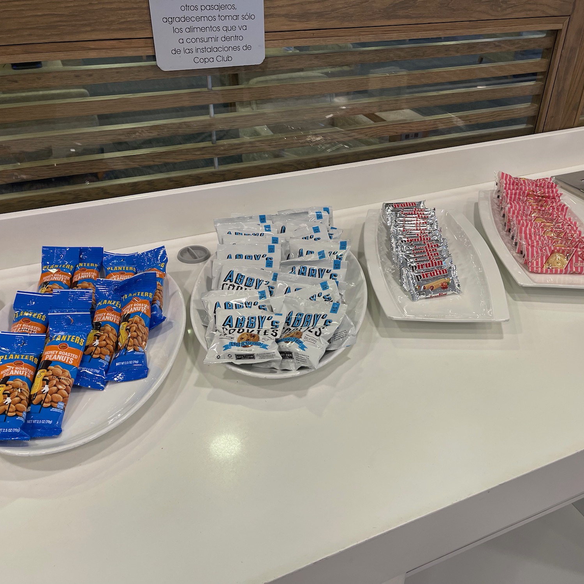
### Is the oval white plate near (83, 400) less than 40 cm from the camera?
no

